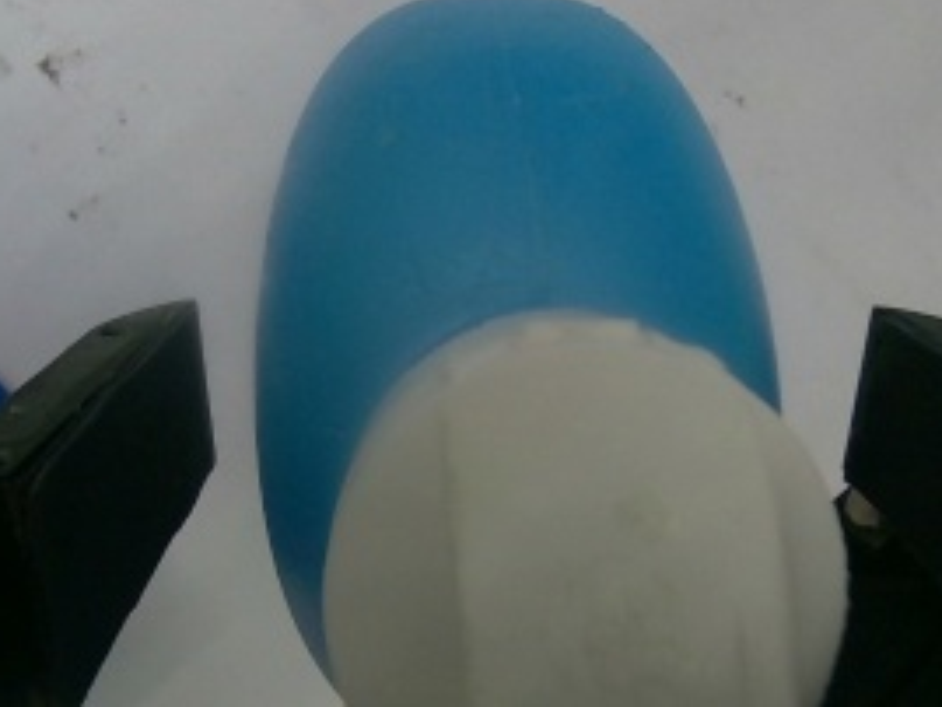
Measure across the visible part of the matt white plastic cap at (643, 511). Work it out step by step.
Actual size ≈ 2.6 cm
Endpoints: (337, 511), (831, 511)
Apparent size = 831 − 337 = 494 px
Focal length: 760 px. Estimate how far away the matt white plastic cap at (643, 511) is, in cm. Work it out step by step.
Depth = focal length × actual size ÷ apparent size = 760 × 2.6 ÷ 494 = 4.0 cm
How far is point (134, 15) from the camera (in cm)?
22.0
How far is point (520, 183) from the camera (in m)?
0.066
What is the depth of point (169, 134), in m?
0.223
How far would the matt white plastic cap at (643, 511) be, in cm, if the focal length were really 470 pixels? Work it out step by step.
Depth = focal length × actual size ÷ apparent size = 470 × 2.6 ÷ 494 = 2.5 cm
